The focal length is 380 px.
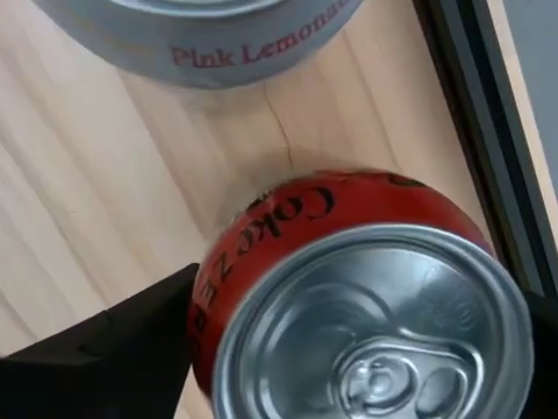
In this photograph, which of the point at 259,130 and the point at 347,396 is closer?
the point at 347,396

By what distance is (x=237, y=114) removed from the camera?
170 mm

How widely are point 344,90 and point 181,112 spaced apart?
0.07m

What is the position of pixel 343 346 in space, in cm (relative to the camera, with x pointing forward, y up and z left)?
(6.3, -2.3, -1.1)

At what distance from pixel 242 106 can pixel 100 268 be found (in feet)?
0.33

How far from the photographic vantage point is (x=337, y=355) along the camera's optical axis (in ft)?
0.21

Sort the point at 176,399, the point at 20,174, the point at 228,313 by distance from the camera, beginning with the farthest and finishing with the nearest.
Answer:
the point at 20,174 > the point at 176,399 > the point at 228,313

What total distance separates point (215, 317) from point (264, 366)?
0.037ft

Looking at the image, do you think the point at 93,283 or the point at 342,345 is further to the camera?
the point at 93,283

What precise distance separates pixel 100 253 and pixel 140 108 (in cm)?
6.8

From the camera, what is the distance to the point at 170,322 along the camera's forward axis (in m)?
0.08

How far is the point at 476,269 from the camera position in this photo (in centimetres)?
6.3

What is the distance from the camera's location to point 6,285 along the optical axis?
0.17m

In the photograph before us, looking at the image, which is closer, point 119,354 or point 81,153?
point 119,354

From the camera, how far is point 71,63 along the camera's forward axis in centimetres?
15.9

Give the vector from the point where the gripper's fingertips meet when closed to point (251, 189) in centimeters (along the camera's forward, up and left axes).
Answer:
(6.9, 2.9, 2.8)

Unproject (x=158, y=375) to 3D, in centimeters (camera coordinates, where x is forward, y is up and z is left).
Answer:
(7.8, -3.4, 2.5)

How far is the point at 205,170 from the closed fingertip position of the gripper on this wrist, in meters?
0.09

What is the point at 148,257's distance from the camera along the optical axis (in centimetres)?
17.9

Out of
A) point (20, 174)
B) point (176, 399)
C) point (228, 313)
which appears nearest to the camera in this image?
point (228, 313)

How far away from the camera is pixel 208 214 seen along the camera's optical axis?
0.583 feet

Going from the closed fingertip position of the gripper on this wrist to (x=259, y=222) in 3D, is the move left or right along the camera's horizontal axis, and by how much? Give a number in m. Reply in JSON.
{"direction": "left", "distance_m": 0.019}

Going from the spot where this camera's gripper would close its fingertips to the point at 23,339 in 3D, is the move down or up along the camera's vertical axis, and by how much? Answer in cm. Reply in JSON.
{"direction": "down", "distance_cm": 4.2}

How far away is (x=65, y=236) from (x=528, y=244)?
0.22 m

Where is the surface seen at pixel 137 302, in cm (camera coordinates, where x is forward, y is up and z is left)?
(8.0, -1.9, 3.0)

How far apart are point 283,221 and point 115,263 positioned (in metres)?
0.14

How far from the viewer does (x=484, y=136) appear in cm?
17.2
